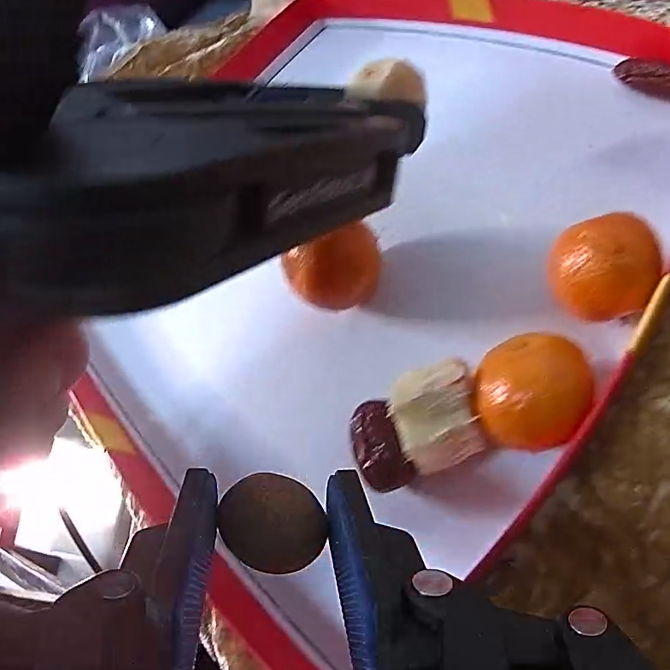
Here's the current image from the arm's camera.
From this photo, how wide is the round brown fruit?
Somewhere near 0.025 m.
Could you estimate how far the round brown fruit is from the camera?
Depth: 0.109 m.
